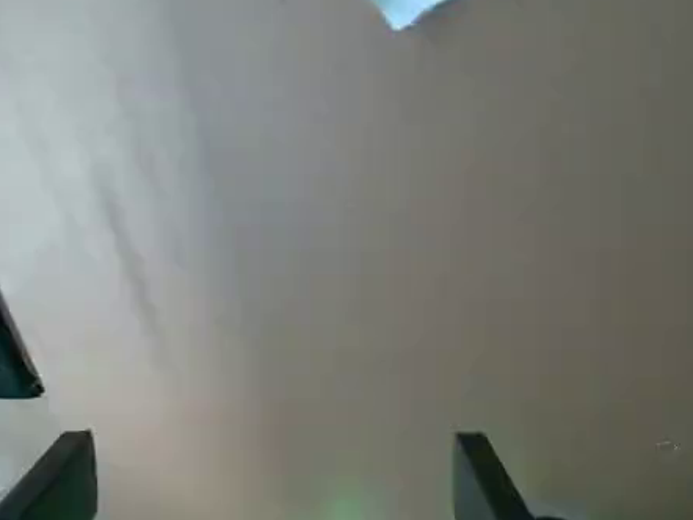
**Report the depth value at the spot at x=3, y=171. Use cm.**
~46.3 centimetres.

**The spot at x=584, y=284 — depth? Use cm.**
~45.5 centimetres.

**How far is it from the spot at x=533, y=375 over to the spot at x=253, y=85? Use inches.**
~12.5 inches.

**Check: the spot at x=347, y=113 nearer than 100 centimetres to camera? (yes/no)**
Yes.

